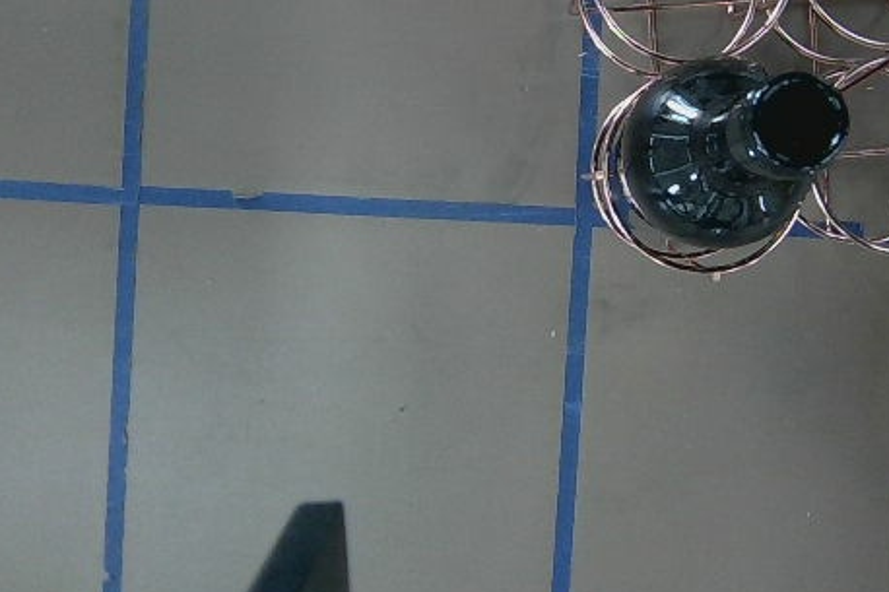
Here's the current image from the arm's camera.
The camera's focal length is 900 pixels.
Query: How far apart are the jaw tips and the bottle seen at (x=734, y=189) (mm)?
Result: 168 millimetres.
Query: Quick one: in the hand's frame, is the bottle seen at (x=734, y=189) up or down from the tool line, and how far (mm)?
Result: Up: 43 millimetres.
